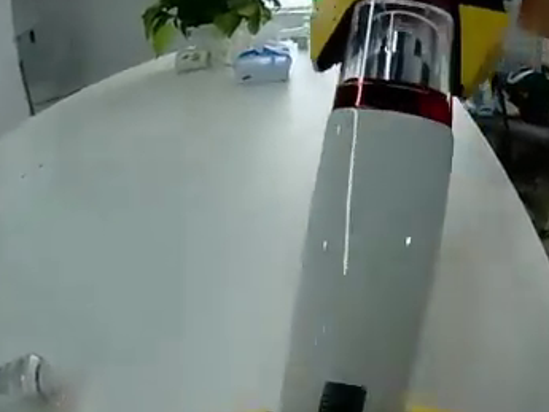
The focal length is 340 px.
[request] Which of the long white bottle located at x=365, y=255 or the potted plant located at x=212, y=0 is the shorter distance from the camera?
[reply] the long white bottle
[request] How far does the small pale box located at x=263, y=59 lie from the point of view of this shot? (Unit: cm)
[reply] 59.5 centimeters
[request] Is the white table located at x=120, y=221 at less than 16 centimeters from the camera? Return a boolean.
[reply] false
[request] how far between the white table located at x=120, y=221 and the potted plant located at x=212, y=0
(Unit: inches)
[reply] 30.0 inches
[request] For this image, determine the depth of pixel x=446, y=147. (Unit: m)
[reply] 0.086 meters
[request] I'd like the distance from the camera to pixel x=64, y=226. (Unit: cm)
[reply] 26.3 centimeters
